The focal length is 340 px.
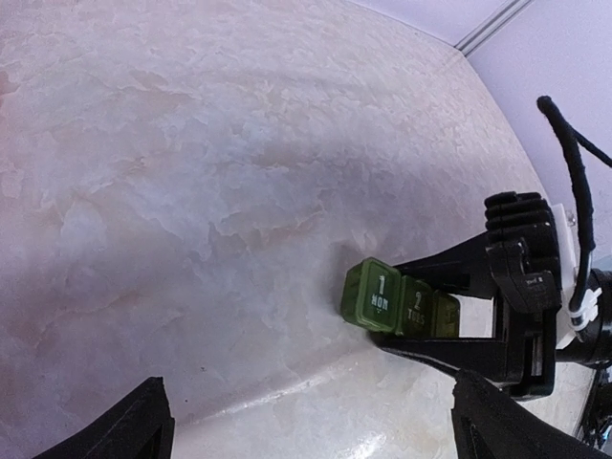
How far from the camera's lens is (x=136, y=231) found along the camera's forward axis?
158mm

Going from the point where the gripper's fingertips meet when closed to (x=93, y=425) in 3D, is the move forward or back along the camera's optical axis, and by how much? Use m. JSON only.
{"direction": "back", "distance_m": 0.033}

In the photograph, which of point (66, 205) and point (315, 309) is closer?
point (66, 205)

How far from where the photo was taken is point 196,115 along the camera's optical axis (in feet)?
0.67

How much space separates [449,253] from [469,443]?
12.4cm

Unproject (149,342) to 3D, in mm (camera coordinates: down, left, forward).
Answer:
(53, 74, 141)

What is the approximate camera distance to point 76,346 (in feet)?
0.40

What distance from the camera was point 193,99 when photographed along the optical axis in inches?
8.21

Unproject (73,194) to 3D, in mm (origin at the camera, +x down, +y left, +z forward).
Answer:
(-19, 121, 146)

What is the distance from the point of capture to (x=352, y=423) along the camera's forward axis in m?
0.17

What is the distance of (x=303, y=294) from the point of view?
0.639 ft

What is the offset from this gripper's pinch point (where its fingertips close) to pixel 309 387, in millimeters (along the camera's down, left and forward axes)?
(36, 0, 78)

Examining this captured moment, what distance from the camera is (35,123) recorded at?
0.14 metres

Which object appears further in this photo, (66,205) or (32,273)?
(66,205)

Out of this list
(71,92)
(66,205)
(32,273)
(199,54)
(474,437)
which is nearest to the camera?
(474,437)

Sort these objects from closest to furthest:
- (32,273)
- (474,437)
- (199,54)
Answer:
(474,437), (32,273), (199,54)

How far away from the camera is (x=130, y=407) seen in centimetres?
7.2

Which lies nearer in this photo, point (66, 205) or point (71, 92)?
point (66, 205)

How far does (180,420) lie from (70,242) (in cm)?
10.0

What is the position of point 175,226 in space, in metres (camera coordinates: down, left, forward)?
(-0.002, 0.070, 0.171)

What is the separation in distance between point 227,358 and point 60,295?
8.8 centimetres

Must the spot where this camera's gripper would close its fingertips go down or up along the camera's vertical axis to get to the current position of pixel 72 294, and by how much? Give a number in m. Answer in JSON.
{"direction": "up", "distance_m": 0.021}

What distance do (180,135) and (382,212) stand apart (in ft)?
0.52

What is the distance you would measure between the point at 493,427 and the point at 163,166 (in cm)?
19.3

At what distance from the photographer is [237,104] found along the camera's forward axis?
8.90 inches

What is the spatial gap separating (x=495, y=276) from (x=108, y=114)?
215 mm

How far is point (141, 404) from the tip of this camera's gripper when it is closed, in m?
0.05
